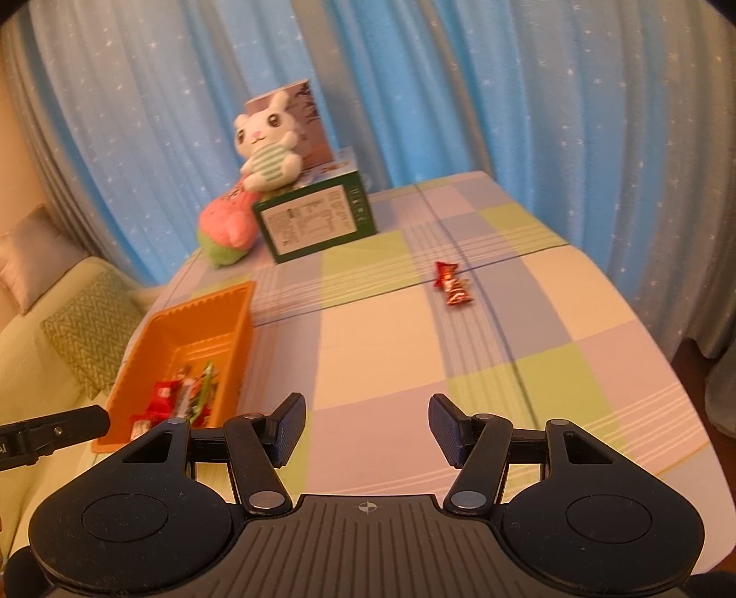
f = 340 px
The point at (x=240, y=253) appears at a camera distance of 69.0 cm.
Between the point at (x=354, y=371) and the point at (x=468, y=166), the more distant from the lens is the point at (x=468, y=166).
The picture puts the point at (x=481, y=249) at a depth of 49.8 cm.
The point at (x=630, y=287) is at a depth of 91.9 cm.
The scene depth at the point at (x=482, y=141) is 68.9 cm.
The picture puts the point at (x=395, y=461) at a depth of 29.5 cm.
